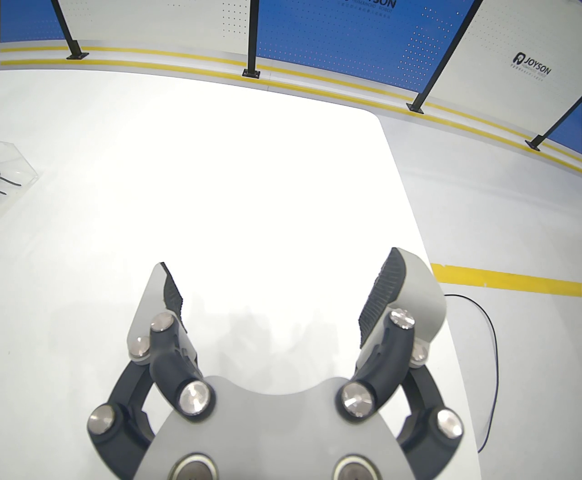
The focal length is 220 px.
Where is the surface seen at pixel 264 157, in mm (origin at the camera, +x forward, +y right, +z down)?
(297, -27, -107)

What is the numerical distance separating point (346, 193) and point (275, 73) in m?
1.85

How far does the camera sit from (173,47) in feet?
5.16

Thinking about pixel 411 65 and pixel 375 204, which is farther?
pixel 411 65

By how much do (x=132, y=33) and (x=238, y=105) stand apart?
1.98 meters

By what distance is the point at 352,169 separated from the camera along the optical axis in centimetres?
30.9

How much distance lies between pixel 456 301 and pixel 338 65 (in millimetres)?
1810

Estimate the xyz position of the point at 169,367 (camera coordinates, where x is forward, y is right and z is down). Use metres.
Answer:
(0.065, -0.034, 0.039)

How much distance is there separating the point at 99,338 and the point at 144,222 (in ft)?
0.35

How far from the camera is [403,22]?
1395 mm

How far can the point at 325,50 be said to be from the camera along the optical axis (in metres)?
1.54

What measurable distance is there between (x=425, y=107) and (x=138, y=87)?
244.2 cm

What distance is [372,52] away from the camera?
155.6 cm

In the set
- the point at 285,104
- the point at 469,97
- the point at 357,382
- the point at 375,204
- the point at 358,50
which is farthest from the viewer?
the point at 469,97

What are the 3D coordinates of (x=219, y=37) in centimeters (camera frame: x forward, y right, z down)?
(147.9, -45.3, -141.3)

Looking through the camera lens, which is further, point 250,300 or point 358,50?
point 358,50

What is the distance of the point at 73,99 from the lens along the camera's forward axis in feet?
1.03

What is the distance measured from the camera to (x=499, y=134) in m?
1.98

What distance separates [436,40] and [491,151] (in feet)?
3.58

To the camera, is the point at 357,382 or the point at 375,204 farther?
the point at 375,204

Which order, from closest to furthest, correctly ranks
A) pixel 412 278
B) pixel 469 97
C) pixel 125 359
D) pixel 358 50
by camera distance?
pixel 412 278 → pixel 125 359 → pixel 358 50 → pixel 469 97

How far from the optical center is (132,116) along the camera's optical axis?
0.31 meters

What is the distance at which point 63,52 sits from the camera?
159.4cm
